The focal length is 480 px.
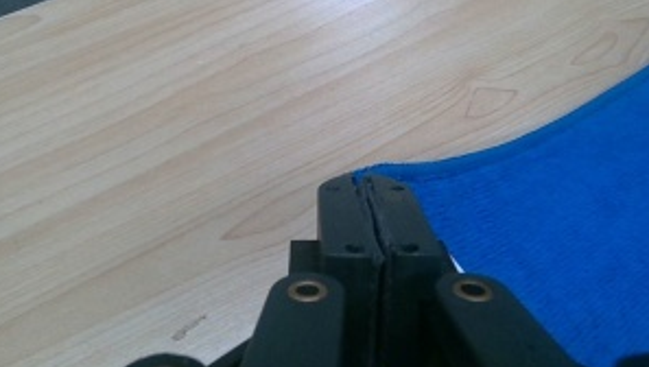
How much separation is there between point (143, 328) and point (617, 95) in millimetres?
240

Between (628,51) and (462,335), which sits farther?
(628,51)

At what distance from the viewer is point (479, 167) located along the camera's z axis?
21.2 centimetres

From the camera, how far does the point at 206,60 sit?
24.2 cm

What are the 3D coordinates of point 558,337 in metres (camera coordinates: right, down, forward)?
(0.086, 0.057, 0.176)

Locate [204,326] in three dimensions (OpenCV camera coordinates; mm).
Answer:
(-45, 54, 176)

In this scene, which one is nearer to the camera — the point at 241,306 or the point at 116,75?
the point at 241,306

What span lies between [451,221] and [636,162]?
92 mm

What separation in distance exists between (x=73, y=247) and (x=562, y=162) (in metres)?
0.21

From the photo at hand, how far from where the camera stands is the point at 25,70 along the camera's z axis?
0.23 meters

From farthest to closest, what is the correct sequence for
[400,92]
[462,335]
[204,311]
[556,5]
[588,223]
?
[556,5] → [400,92] → [588,223] → [204,311] → [462,335]

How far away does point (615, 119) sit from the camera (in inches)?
8.94

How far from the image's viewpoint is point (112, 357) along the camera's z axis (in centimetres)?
17.0

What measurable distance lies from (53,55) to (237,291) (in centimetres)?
16.3

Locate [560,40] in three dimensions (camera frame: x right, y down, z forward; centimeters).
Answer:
(12.5, -7.6, 25.4)

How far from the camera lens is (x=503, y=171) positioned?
0.693 feet

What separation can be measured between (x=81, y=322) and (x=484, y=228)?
163 mm

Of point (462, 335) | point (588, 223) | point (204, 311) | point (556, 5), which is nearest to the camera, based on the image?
point (462, 335)

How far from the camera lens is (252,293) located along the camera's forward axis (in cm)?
18.3

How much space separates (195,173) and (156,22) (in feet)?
0.33

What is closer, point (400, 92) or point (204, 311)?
point (204, 311)

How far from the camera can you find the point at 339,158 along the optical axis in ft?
0.70

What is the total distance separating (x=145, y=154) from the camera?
0.699 feet
